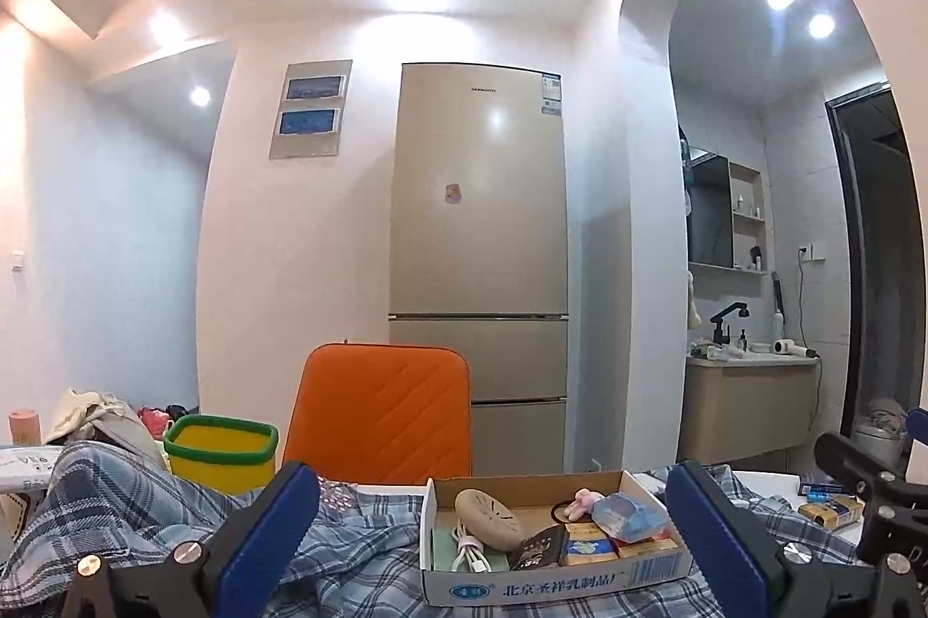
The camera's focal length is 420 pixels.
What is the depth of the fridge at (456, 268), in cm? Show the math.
Physical size ~ 51.1 cm
Edge pixels: (390, 268), (566, 270)
Size in pixels = sqrt((566 - 390)**2 + (270 - 268)**2) = 176 px
Depth = focal length * physical size / size in pixels = 420 * 51.1 / 176 = 121.9 cm
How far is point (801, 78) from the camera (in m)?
1.456
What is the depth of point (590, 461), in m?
1.644
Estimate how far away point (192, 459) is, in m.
0.348
